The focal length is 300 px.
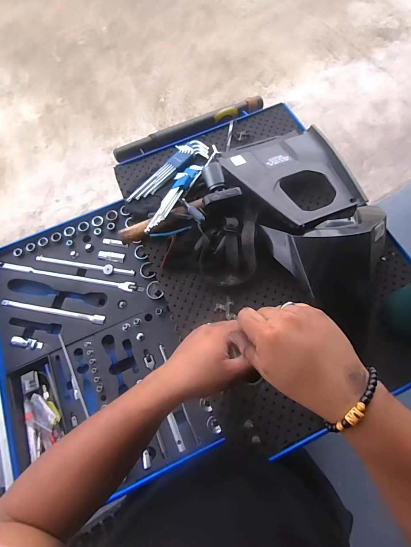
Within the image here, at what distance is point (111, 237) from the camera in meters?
0.73

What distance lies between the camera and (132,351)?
63.5 cm

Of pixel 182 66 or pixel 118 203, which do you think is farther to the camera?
pixel 182 66

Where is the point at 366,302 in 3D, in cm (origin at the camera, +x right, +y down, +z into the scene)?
(28.5, 5.1, 53.3)

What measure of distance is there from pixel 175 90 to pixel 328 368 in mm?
2394

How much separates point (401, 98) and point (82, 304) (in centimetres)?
251.2

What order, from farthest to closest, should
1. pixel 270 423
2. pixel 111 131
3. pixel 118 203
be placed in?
pixel 111 131
pixel 118 203
pixel 270 423

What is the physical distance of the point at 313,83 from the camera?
2137 millimetres

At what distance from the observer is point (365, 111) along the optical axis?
1972 mm

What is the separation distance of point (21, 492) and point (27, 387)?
0.30 m

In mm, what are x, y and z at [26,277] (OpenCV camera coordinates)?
(-426, 9, 705)

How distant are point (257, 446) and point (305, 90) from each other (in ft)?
7.76

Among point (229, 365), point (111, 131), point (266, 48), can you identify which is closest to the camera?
point (229, 365)

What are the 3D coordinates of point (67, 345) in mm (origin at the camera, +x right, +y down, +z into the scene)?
(-295, 154, 641)

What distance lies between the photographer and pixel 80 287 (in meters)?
0.69

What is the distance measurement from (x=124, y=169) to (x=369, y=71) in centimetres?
239.6

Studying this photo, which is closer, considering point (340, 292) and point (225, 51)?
point (340, 292)

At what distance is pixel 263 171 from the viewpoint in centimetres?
62.9

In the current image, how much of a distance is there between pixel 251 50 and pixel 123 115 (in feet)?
3.73

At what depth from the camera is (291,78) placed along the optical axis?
214.5 centimetres

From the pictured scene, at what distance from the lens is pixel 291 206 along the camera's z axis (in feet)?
1.92

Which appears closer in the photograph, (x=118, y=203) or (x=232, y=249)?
(x=232, y=249)

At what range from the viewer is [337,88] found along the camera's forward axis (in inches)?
82.84
